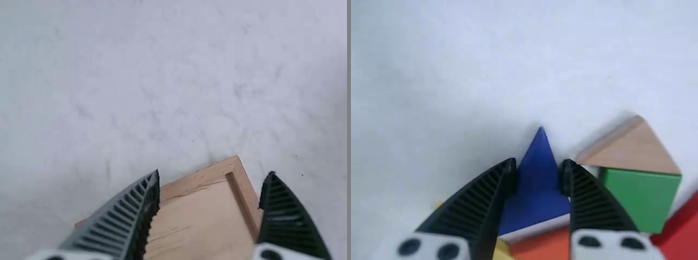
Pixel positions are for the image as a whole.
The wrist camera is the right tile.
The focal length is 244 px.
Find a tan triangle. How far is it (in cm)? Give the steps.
Pixel: (630, 143)
Edge pixels: (628, 169), (632, 116)
Size in pixels = sqrt((632 - 628)^2 + (169 - 116)^2) = 53 px
Real size ≈ 2.3 cm
Depth = focal length * real size / size in pixels = 244 * 2.3 / 53 = 10.6 cm
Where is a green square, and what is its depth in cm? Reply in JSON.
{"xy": [638, 195], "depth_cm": 11.1}
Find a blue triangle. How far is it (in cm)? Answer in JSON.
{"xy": [537, 189], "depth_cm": 11.8}
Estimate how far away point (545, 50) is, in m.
0.10
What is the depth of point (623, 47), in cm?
9.4
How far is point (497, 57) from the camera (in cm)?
9.7
